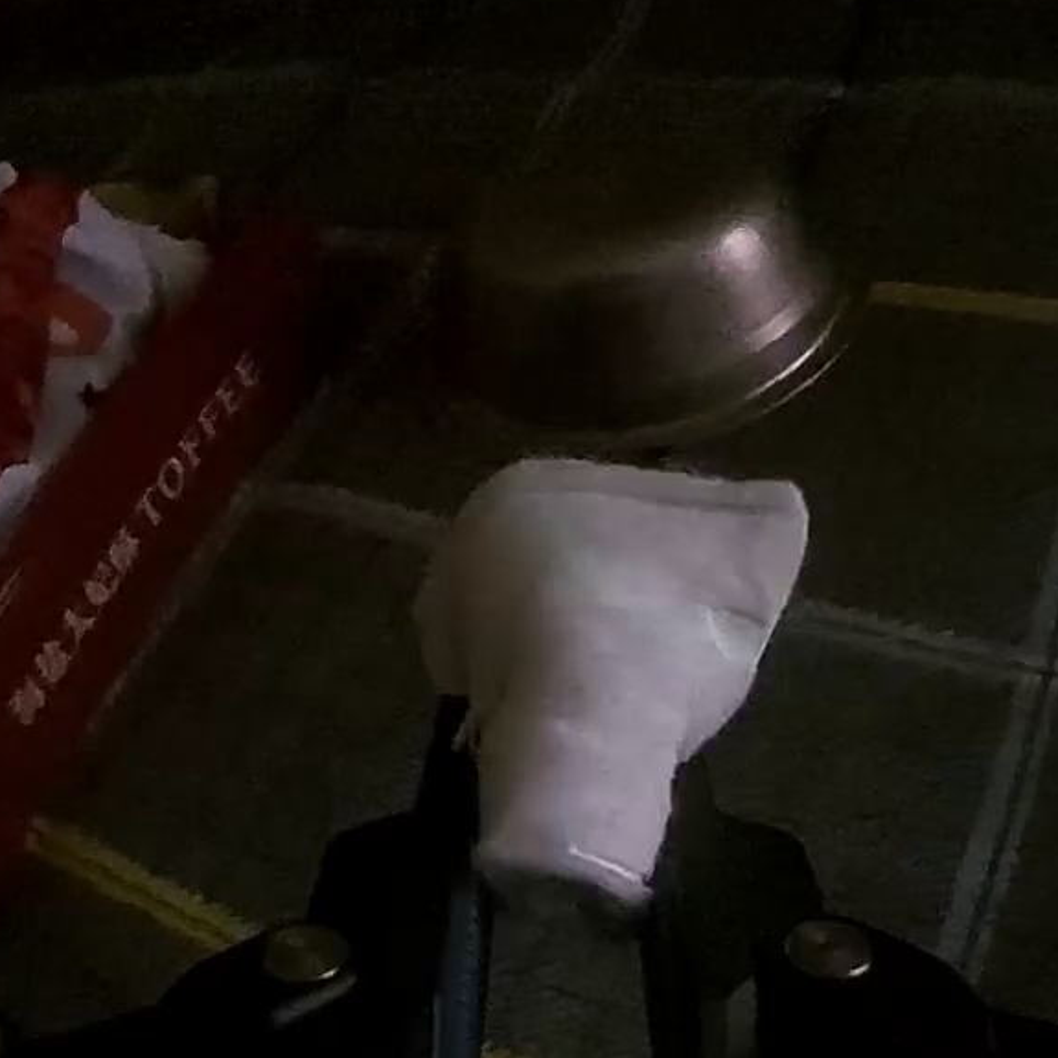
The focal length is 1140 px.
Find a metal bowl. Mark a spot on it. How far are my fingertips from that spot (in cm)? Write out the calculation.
Where the fingertips would meet: at (597, 749), depth ~ 12.9 cm
Metal bowl: at (624, 300), depth ~ 28.1 cm
Ahead = object depth - fingertip depth = 28.1 - 12.9 = 15.2 cm
Right of the fingertips ~ 0.8 cm
Down from the fingertips ~ -7.0 cm
Total distance = sqrt(ahead**2 + right**2 + down**2) = sqrt(15.2**2 + 0.8**2 + (-7.0)**2) = 16.8 cm
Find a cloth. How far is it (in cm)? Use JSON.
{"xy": [593, 608], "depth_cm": 11.5}
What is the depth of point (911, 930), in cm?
18.7
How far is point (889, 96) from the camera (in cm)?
37.3
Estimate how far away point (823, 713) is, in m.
0.224
